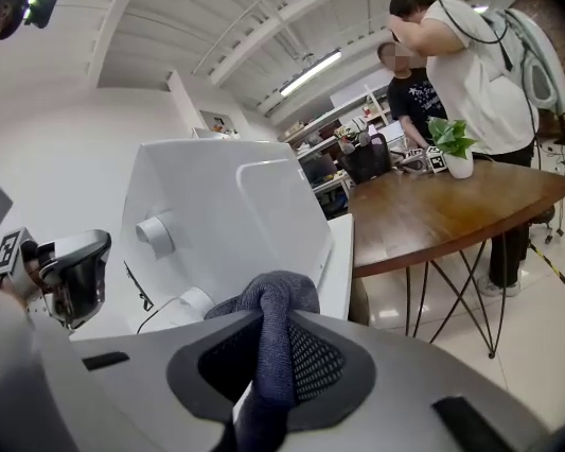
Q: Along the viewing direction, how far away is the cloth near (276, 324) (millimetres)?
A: I'd say 92 millimetres.
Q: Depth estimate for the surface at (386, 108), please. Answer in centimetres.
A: 215.9 centimetres or so.
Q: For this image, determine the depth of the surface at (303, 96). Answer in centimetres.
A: The surface at (303, 96) sits about 293.2 centimetres away.
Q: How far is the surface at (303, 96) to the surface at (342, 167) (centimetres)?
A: I'd say 257.5 centimetres.
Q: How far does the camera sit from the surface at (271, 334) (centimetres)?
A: Approximately 8.7 centimetres.
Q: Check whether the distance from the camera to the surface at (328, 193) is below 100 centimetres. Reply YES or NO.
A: NO
